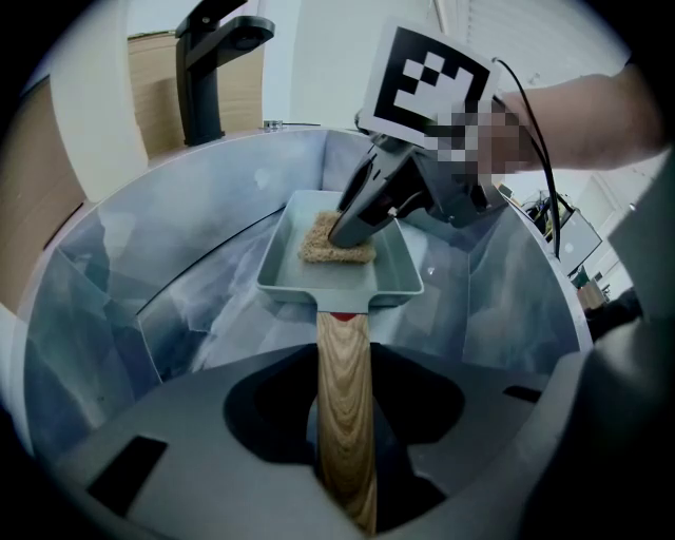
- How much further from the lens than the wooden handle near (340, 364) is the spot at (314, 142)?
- 151 mm
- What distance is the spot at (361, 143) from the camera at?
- 239 mm
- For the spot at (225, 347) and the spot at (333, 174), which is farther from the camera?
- The spot at (333, 174)
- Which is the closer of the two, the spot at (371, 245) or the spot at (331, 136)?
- The spot at (371, 245)
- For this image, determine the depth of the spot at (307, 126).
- 268 mm
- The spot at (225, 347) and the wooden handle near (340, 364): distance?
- 115 mm
